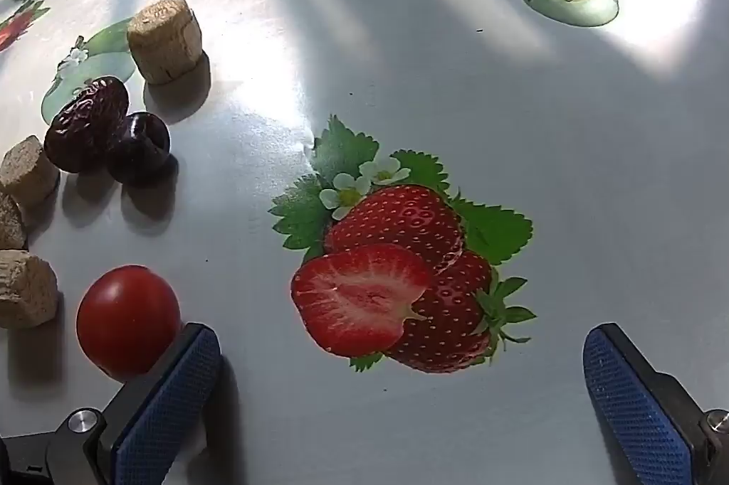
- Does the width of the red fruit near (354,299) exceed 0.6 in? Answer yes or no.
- yes
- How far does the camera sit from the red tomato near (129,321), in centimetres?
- Roughly 9.1 cm from the viewpoint.
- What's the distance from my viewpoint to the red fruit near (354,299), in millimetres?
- The red fruit near (354,299) sits about 120 mm away.
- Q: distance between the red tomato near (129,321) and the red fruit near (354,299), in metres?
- Close to 0.062 m.
